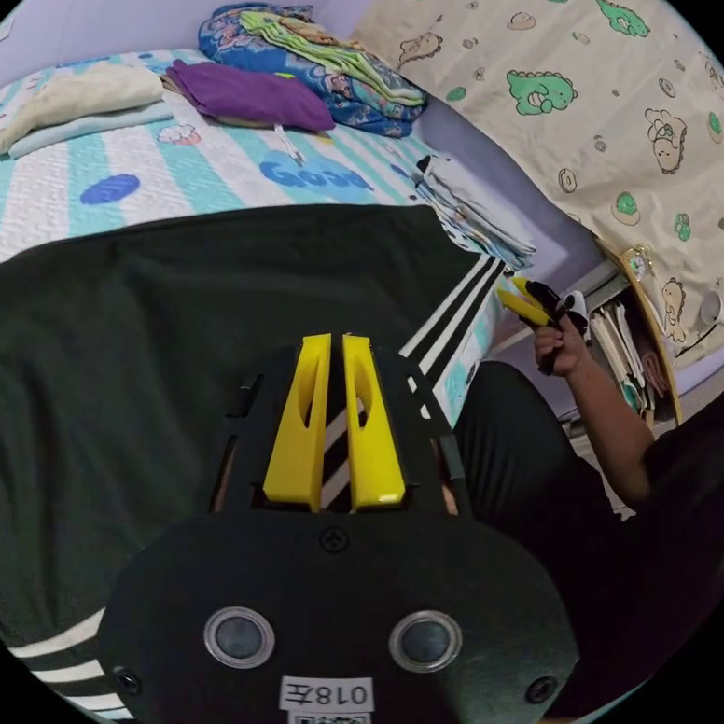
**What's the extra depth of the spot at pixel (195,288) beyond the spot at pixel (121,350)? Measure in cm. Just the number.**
5.7

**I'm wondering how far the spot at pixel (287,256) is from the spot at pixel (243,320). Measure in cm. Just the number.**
10.7

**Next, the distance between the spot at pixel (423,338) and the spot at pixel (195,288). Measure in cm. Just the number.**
27.3

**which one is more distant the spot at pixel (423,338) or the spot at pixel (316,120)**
spot at pixel (316,120)

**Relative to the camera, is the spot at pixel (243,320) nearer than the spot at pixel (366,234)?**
Yep.

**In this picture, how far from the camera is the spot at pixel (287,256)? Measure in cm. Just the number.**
28.3

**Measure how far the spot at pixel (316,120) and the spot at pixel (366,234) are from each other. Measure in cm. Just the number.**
44.6

